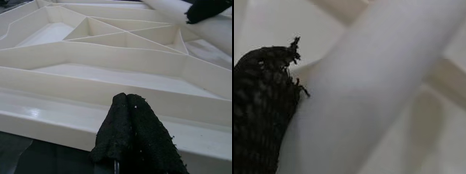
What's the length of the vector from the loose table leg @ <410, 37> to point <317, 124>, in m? Around 0.034 m.
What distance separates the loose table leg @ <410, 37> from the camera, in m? I'd estimate 0.091 m.
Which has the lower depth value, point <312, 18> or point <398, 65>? Point <398, 65> is the nearer one.
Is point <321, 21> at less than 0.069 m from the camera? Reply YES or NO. NO
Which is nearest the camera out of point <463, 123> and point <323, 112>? It's point <323, 112>.
